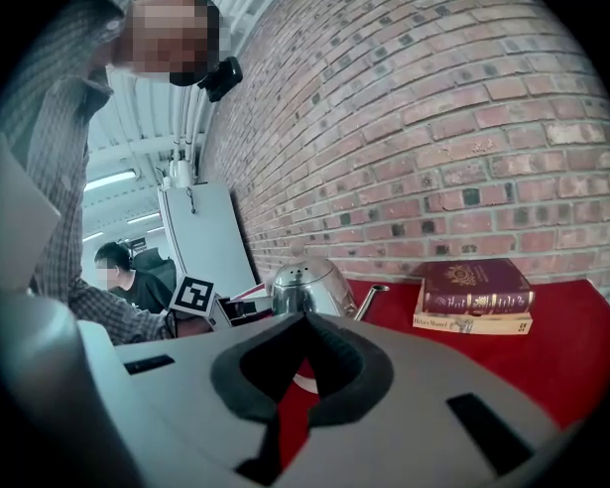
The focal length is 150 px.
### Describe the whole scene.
A gripper with dark jaws faces a red-covered surface holding a shiny metal vessel and a stack of two books, beside a brick wall. On the left, a person in a patterned long-sleeved shirt is close to the camera, and another person in dark clothing is farther back. Lights run along the pale ceiling behind them.

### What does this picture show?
A gripper's view of a red-covered table against a brick wall, with a shiny metal kettle-like object, two stacked books and people off to the left.

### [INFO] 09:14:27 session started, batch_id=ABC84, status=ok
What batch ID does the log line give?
The batch ID is ABC84.

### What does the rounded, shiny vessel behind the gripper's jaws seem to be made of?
It seems to be made of metal.

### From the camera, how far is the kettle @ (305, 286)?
~19.2 centimetres.

